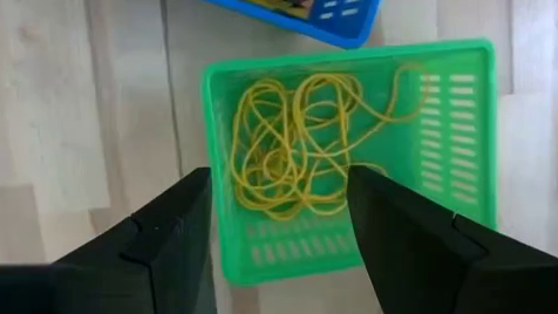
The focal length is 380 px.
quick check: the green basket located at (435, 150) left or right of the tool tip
right

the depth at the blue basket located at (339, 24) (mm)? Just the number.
200

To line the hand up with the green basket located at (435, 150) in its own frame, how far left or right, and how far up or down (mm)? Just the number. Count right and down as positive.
105, 45

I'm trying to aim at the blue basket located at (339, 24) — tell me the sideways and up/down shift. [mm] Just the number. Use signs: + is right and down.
34, -34

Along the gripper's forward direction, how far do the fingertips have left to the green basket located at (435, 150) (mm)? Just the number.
125

